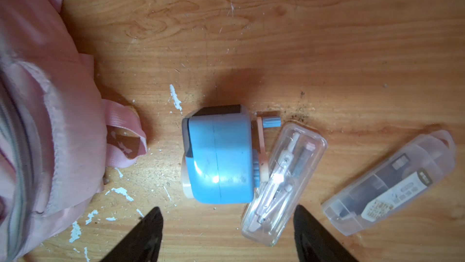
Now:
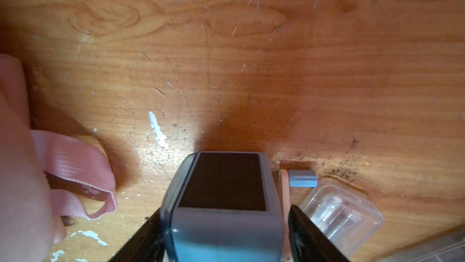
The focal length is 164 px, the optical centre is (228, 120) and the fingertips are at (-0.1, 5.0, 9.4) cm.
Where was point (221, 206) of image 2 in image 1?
[215, 113]
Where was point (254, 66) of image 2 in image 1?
[234, 49]
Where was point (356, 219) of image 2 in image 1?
[312, 148]
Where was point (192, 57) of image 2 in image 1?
[197, 47]
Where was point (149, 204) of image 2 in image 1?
[167, 157]
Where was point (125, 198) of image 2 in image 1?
[150, 154]
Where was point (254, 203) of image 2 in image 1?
[233, 113]
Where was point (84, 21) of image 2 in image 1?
[134, 31]
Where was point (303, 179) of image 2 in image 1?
[271, 120]
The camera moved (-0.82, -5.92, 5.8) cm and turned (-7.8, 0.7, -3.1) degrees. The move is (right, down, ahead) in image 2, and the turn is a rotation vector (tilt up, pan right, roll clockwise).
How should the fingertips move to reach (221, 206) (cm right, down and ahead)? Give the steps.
Match in image 1: (215, 113)
Lens distortion: small
With the camera's turn undone = (215, 113) rotated by (7.8, -0.7, 3.1) degrees = (214, 90)
Shift in y = 90 - 206 = -116 px
Pixels from centre = 90 - 120 = -30 px
Depth = (focal length × move down - pixels from centre × move ahead) / shift = (164 × (-5.92) - (-30) × 5.8) / (-116) = (-970.88 - (-174)) / (-116) = -796.88 / (-116) = 6.9 cm
Right of the camera ≈ -0.3 cm
Down from the camera ≈ 3.4 cm
From the fingertips = (right, down, depth) - fingertips = (-0.3, 3.4, 6.9) - (-0.1, 5.0, 9.4) = (-0.2, -1.6, -2.5) cm
Would closing now pinch that exact spot? no
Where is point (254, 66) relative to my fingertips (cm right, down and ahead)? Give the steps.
Match in image 1: (234, 49)
Lens distortion: small, but non-square pixels can throw off triangulation
Depth ≈ 10.0 cm
Right of the camera ≈ 1.6 cm
Down from the camera ≈ -3.1 cm
From the fingertips = (right, down, depth) - fingertips = (1.6, -3.1, 10.0) - (-0.1, 5.0, 9.4) = (1.7, -8.1, 0.6) cm
Would closing now pinch that exact spot? no
